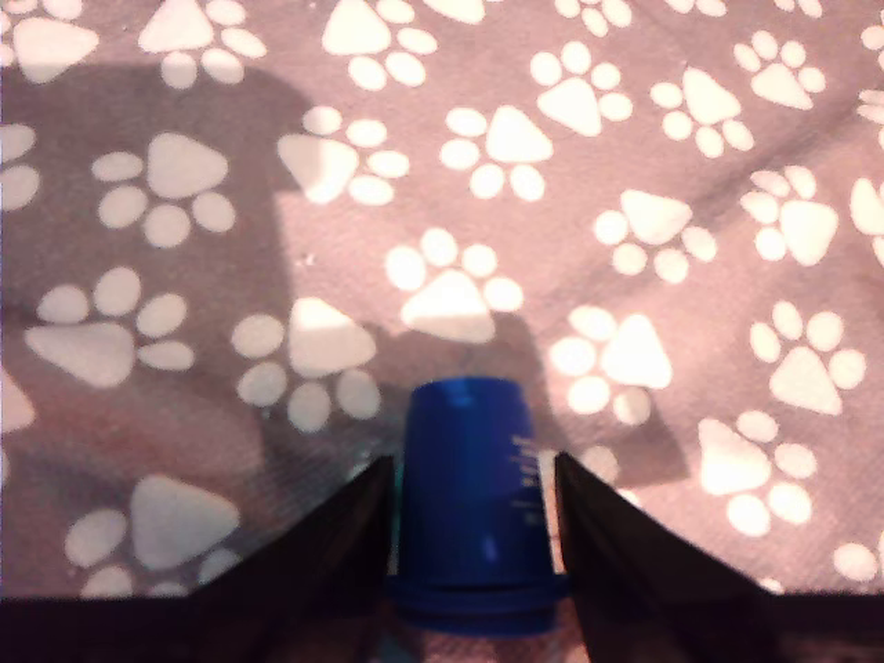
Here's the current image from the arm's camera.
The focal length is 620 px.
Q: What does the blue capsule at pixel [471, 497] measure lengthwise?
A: 4.4 cm
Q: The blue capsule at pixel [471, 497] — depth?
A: 10.6 cm
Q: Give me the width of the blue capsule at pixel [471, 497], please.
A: 2.7 cm
